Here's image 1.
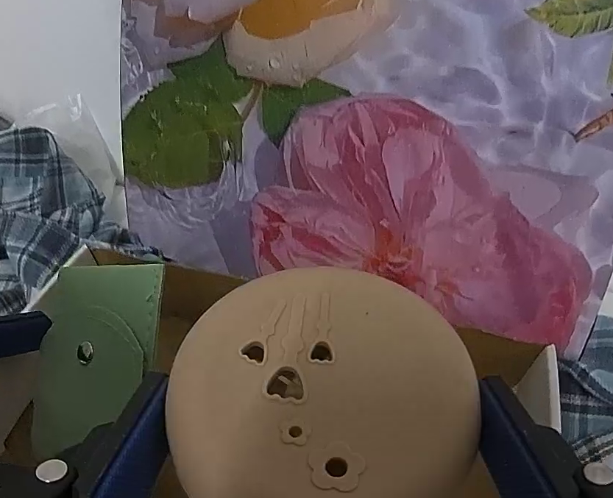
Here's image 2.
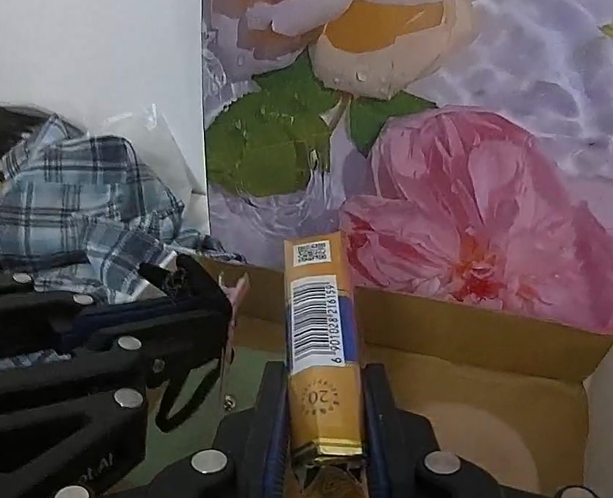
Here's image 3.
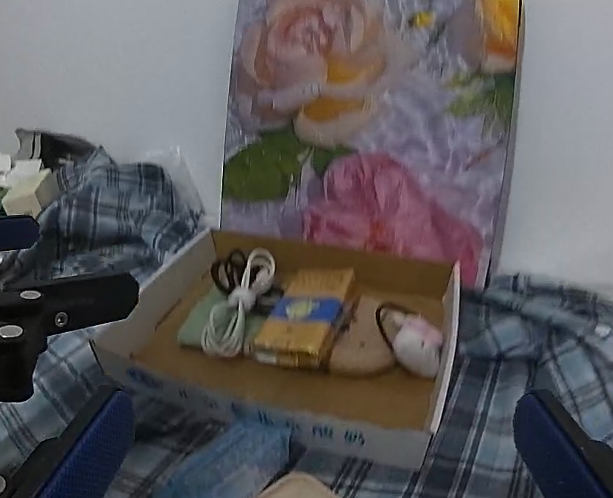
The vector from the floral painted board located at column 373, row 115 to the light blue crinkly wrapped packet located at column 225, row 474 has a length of 0.325 m.
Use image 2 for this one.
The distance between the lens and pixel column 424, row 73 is 0.202 m.
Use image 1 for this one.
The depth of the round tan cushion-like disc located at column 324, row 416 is 0.097 m.
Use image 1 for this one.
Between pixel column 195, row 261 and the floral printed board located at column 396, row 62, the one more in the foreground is the floral printed board located at column 396, row 62.
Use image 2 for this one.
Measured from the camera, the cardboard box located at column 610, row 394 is 0.156 m away.
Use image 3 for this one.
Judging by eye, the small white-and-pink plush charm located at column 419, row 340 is 0.297 m from the camera.
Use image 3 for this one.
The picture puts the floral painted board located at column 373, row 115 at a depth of 0.403 m.
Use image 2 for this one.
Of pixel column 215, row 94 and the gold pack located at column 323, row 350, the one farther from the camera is pixel column 215, row 94.
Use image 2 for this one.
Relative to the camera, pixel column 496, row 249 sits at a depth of 0.211 m.
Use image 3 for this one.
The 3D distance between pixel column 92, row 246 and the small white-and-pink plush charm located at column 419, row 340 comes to 0.381 m.
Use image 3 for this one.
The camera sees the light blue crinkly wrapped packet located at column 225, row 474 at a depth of 0.209 m.
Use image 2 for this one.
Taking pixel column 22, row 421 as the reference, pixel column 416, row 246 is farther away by 0.158 m.
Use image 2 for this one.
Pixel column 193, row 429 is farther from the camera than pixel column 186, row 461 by 0.122 m.
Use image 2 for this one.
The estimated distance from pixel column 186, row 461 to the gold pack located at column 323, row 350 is 0.050 m.
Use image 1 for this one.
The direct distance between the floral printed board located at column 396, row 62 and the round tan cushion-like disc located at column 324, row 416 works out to 0.153 m.
